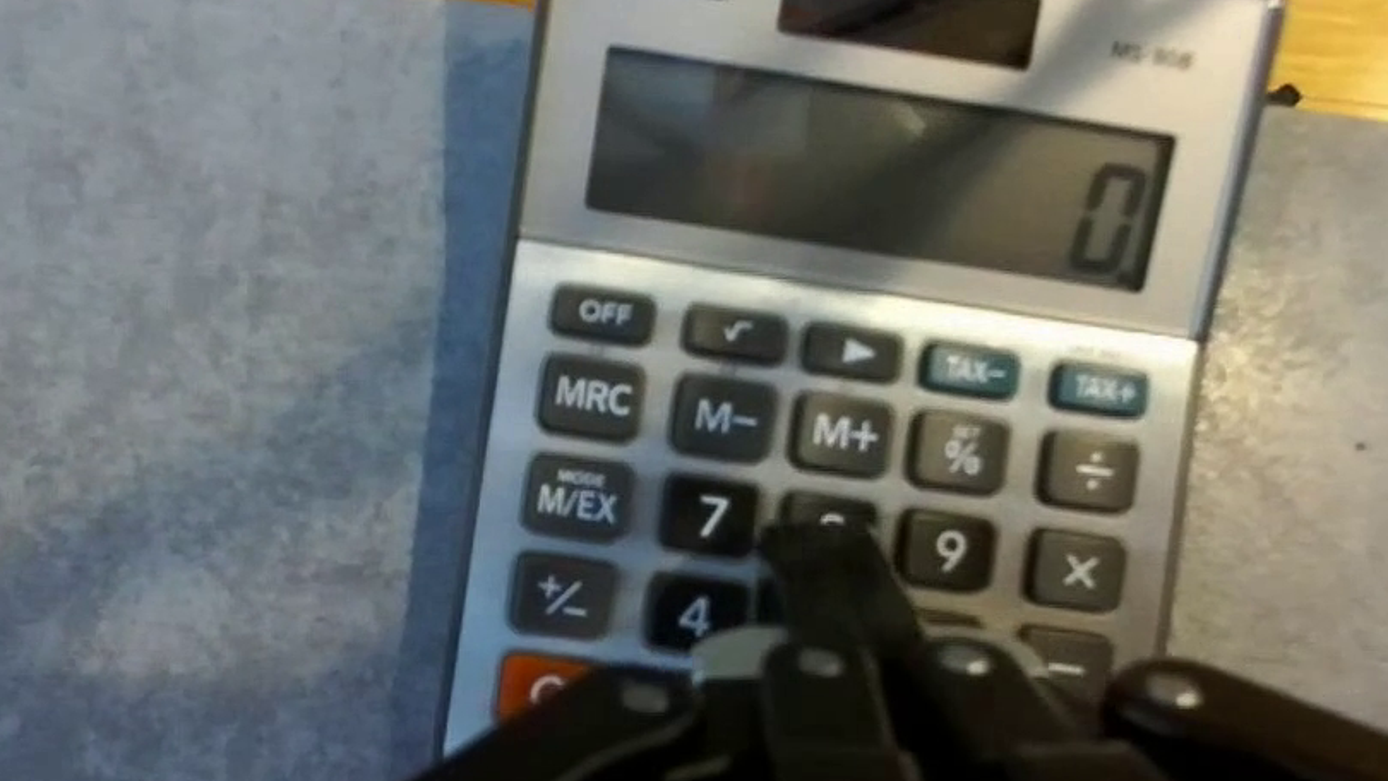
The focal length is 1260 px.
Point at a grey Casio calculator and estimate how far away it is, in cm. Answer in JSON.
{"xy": [891, 141], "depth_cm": 17.8}
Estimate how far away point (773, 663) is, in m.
0.128
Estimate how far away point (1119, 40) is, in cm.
17.6
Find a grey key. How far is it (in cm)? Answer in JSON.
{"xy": [1073, 578], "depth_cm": 18.0}
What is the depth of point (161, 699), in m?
0.187
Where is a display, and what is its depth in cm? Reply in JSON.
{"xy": [739, 149], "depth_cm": 17.8}
